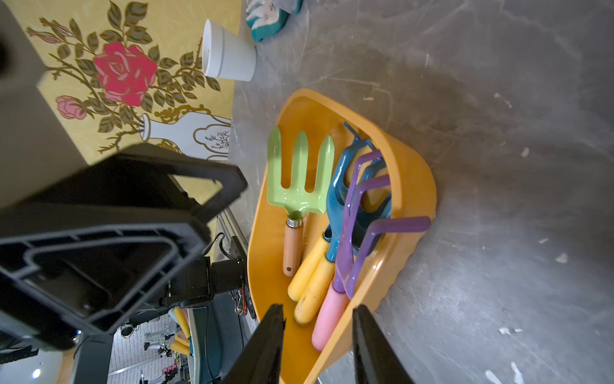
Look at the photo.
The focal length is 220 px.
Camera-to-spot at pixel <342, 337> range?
about 15.2 centimeters
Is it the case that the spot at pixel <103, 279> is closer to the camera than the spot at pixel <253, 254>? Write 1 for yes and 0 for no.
1
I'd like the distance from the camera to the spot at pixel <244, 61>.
about 43.3 centimeters
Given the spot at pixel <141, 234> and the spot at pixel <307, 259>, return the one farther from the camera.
the spot at pixel <307, 259>
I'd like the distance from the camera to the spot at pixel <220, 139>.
about 65.0 centimeters
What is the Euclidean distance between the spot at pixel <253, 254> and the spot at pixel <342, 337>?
about 16.8 centimeters
